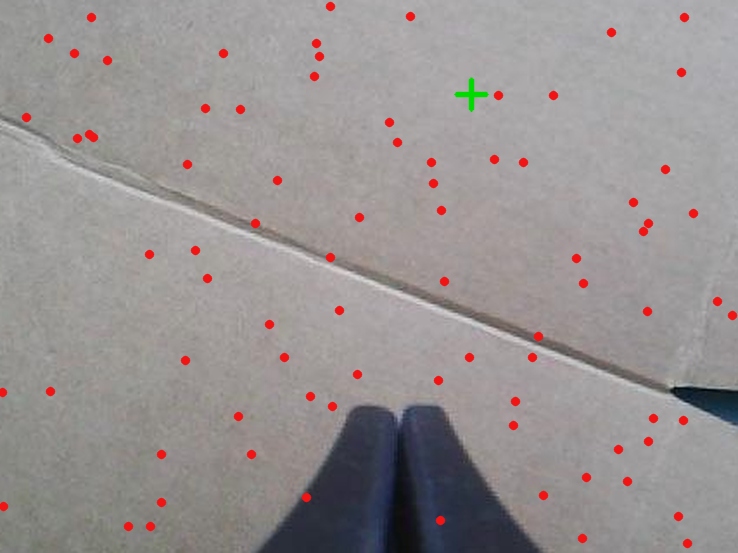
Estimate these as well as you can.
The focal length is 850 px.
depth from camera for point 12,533 Around 213 millimetres
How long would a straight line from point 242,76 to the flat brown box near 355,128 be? Around 37 millimetres
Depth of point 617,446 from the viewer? Around 211 millimetres
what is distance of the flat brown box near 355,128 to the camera Around 239 millimetres
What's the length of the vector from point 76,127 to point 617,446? Around 170 millimetres
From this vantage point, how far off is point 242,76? Around 245 millimetres
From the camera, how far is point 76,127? Around 243 millimetres
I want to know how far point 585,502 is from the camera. Around 207 millimetres
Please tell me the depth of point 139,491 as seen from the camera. Around 214 millimetres
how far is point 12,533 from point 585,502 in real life Around 139 millimetres
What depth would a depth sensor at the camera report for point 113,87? Around 246 millimetres
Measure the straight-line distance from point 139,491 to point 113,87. Around 113 millimetres
